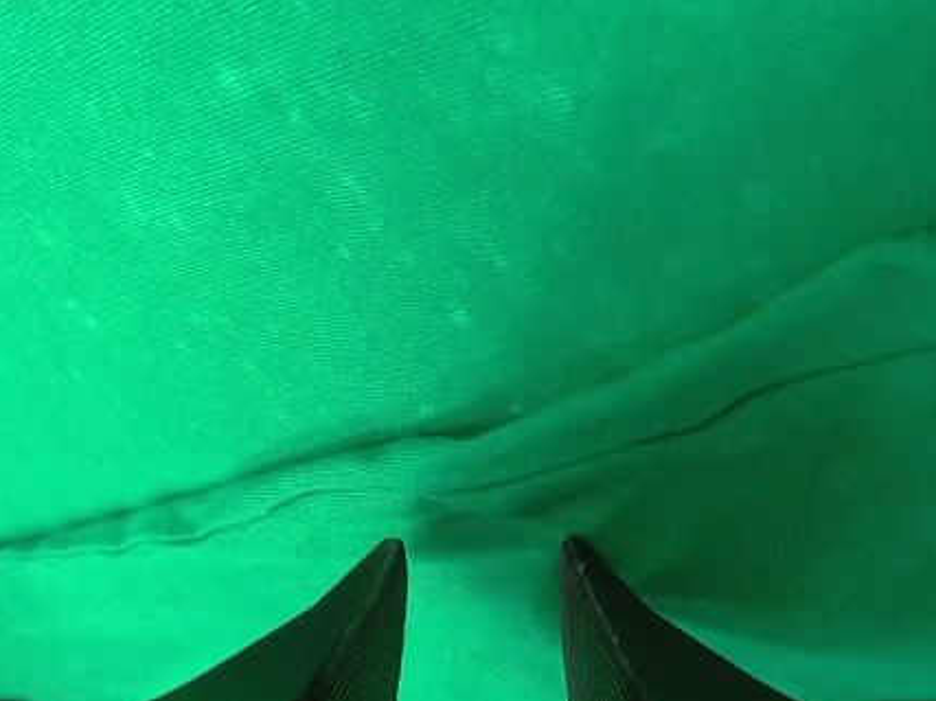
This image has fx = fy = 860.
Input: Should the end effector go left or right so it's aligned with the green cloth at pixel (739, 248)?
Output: Right.
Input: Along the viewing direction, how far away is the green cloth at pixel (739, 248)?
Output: 4.1 inches.
